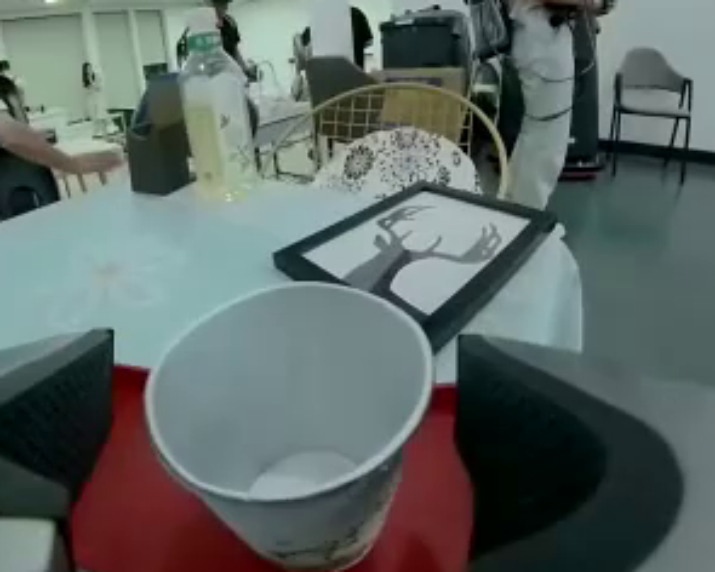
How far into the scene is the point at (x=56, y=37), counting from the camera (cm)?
319.2 centimeters.
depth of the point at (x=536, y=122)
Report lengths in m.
Close to 1.256 meters.
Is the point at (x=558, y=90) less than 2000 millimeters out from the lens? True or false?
True
